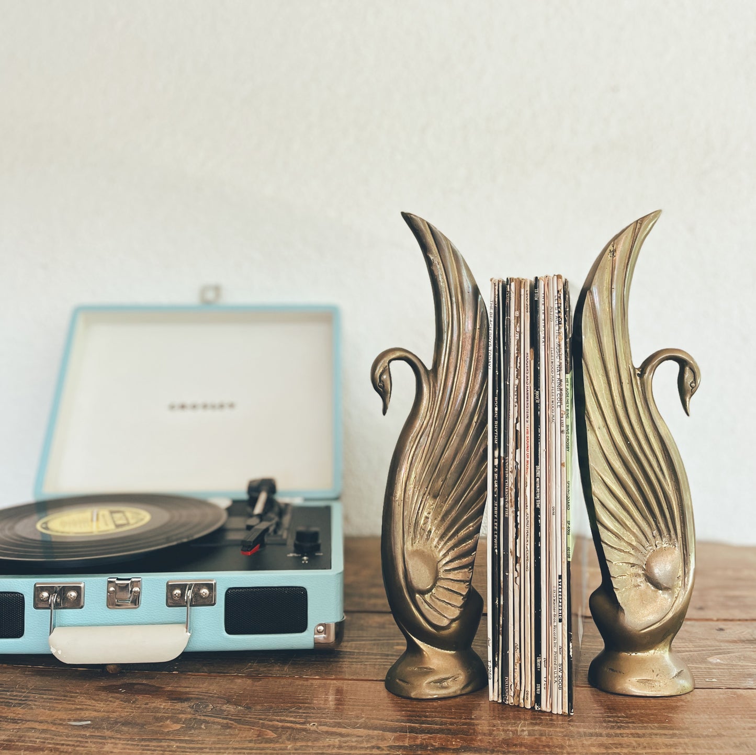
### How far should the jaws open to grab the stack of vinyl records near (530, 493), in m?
I'd put it at 0.058 metres.

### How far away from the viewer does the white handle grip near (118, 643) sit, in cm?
Close to 72.5 centimetres.

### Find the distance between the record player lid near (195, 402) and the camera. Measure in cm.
Roughly 108.6 centimetres from the viewpoint.

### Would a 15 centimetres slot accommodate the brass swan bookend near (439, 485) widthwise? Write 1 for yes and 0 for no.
1

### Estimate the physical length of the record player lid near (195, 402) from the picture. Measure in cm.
That's around 34.1 centimetres.

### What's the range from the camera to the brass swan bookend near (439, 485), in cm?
69.9 centimetres.

